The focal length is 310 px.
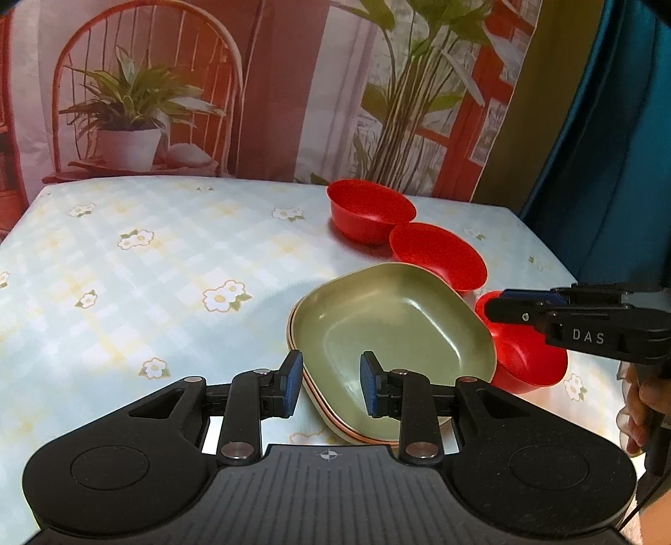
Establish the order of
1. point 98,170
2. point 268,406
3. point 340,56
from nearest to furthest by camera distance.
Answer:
1. point 268,406
2. point 340,56
3. point 98,170

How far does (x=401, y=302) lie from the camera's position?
0.891ft

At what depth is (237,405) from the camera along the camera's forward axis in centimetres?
8.0

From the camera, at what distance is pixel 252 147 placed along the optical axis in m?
0.532

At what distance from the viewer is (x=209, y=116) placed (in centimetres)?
47.0

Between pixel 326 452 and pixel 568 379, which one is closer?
pixel 326 452

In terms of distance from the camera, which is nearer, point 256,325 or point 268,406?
point 268,406

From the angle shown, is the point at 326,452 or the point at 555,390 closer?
the point at 326,452

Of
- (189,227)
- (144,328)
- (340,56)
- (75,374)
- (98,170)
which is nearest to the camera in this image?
(75,374)

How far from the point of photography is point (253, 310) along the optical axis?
11.30 inches

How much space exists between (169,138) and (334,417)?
21.49 inches

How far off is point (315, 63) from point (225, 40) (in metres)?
0.158

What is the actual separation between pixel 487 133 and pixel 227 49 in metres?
0.523

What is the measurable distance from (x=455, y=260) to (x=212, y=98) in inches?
18.43

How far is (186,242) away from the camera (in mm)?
338

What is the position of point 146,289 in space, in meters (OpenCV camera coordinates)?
(-0.182, 0.005, 0.274)

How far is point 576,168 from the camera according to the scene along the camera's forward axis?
1.686 ft

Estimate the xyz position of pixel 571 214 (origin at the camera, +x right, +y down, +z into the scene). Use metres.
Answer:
(0.518, -0.149, 0.515)

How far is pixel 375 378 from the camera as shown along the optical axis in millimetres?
114

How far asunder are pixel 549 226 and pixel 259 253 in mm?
661

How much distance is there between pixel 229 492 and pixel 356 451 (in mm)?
29

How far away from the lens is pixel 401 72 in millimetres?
452

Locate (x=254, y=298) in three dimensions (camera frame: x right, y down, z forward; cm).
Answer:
(-7.3, 1.3, 29.8)
